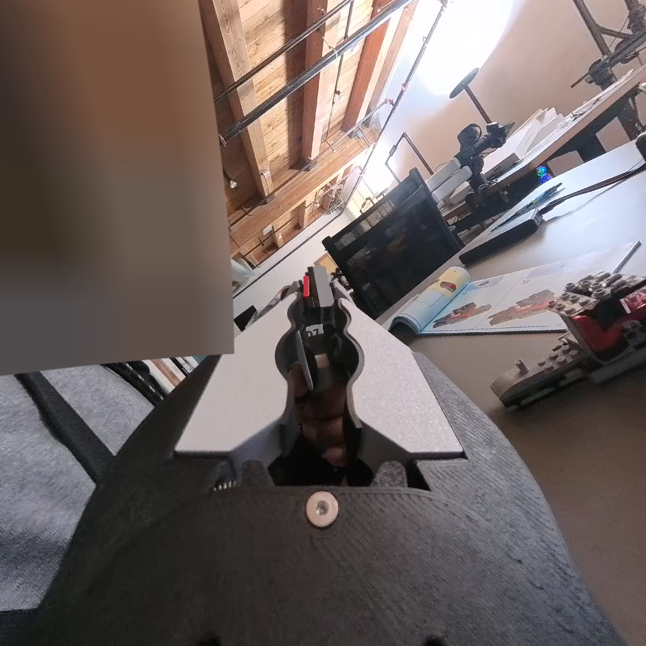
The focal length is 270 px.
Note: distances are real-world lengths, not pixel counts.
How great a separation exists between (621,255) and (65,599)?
0.384 metres

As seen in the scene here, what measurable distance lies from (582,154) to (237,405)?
1.696 metres

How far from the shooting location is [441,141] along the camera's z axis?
4612 mm

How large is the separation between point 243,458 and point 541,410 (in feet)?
0.641

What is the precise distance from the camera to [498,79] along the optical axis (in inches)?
135.59

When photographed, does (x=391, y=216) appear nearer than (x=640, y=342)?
No

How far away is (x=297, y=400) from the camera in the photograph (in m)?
0.223

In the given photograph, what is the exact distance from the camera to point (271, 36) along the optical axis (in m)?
3.010

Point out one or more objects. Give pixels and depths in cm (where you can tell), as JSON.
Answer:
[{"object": "black mesh box", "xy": [395, 244]}, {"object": "thin grey plate", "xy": [304, 360], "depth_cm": 18.8}, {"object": "open instruction booklet", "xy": [507, 297], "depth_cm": 32.0}]

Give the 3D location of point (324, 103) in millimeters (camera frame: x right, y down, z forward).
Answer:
(24, -3447, 4255)

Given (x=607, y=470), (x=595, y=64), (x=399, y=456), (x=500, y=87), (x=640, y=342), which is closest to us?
(x=399, y=456)

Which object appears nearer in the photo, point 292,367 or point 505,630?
point 505,630

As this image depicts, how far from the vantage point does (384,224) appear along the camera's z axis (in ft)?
3.300

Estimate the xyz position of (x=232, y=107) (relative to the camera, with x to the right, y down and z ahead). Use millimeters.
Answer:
(-1095, -2618, 3297)

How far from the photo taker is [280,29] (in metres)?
3.031

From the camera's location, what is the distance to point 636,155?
417 millimetres

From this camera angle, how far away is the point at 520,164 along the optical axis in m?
1.139

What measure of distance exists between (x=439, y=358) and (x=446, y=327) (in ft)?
0.214
